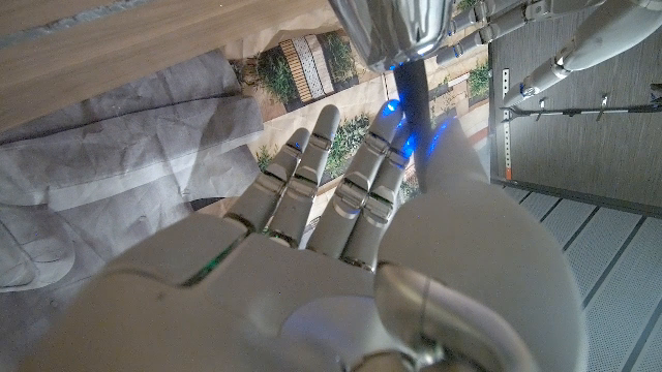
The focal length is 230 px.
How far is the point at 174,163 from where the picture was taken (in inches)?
18.12

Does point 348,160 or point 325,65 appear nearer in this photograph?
point 325,65

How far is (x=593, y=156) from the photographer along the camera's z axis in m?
1.410

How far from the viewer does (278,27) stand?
469 mm

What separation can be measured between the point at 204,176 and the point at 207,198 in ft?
0.151

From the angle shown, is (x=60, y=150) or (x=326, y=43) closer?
(x=60, y=150)

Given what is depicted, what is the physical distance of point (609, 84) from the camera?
1222mm

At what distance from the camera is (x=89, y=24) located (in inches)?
7.73

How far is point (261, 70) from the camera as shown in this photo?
470 mm

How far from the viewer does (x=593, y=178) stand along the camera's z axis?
1.464 m

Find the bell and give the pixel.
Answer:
(407, 25)

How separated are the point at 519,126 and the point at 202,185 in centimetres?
201.6

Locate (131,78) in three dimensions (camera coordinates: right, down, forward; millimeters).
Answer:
(-331, -175, 377)

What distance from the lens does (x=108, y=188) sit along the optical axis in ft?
1.341

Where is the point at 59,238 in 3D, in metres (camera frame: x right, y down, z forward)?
(-0.473, 0.070, 0.398)

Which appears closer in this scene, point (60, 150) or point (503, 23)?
point (503, 23)

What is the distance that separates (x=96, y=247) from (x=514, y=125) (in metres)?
2.203

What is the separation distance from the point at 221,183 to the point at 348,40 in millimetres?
413
